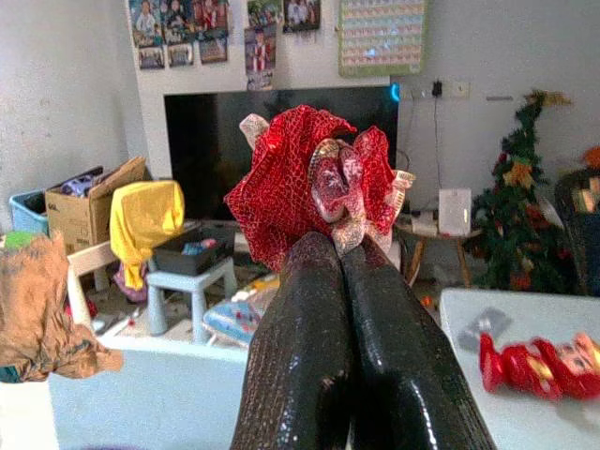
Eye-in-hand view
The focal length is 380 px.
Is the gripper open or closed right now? Closed, or nearly so
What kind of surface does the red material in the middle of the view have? Shiny and crinkled, with a fine net-like pattern
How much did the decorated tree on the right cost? Can't tell from the photo
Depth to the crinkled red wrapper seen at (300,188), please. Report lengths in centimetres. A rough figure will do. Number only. 10
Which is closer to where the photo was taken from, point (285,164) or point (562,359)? point (285,164)
